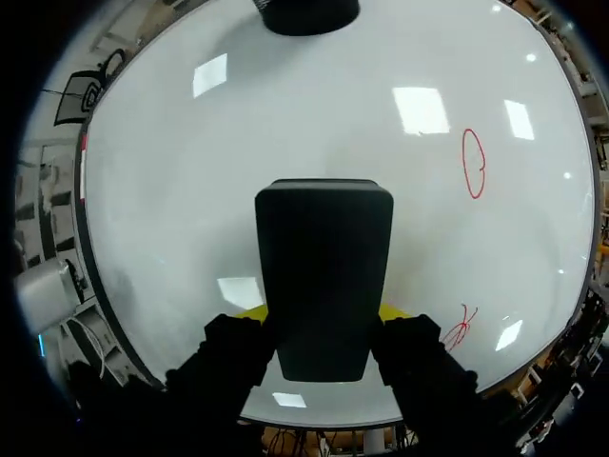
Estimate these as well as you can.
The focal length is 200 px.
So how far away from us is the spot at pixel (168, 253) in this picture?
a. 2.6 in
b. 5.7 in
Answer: b.
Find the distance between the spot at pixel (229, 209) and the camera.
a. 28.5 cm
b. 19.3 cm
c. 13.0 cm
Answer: c.
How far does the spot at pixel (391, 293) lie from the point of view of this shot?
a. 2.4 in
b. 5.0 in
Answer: b.
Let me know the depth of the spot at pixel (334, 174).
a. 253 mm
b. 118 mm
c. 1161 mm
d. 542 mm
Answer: b.
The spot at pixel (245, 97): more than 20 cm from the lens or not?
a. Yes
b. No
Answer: b.
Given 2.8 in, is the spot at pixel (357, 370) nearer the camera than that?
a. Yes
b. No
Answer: b.
